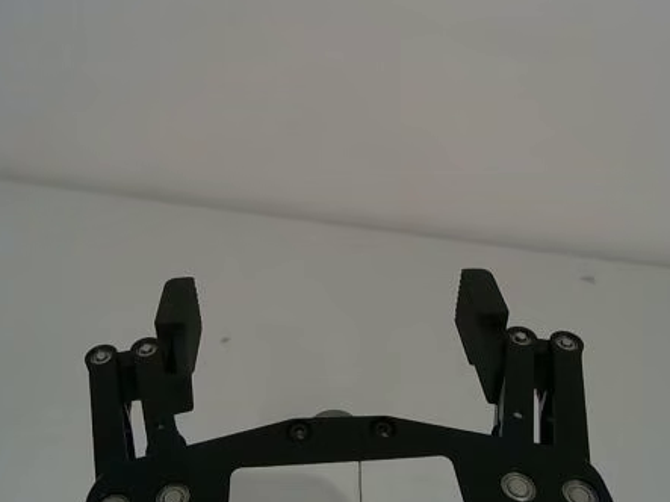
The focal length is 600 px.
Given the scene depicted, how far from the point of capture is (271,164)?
50.1 cm

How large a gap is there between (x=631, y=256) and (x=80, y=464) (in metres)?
0.440

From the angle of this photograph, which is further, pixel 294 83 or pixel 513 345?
pixel 294 83

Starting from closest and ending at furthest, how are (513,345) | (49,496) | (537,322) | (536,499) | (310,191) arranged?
(536,499)
(513,345)
(49,496)
(537,322)
(310,191)

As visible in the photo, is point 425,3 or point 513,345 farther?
point 425,3

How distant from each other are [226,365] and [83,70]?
28.8 cm

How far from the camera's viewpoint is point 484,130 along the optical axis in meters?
0.464

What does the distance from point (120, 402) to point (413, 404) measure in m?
0.228

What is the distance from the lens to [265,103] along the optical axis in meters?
0.474

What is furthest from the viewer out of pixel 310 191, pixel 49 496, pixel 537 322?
pixel 310 191

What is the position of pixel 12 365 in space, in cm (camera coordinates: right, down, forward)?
(-18.8, 6.7, 33.8)

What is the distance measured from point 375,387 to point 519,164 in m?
0.230

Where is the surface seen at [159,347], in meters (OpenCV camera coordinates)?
(-0.045, 0.025, 0.151)

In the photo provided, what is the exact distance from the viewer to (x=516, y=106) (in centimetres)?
45.1

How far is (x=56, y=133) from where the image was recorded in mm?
509

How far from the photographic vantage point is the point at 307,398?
1.107 feet

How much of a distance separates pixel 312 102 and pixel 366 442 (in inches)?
15.11

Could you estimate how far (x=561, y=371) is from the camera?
146 millimetres

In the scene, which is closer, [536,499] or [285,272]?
[536,499]

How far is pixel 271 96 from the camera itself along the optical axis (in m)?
0.470

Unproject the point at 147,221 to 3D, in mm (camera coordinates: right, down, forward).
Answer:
(-151, -24, 472)

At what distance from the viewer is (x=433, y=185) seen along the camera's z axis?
0.493 m

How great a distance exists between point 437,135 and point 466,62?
0.060 metres
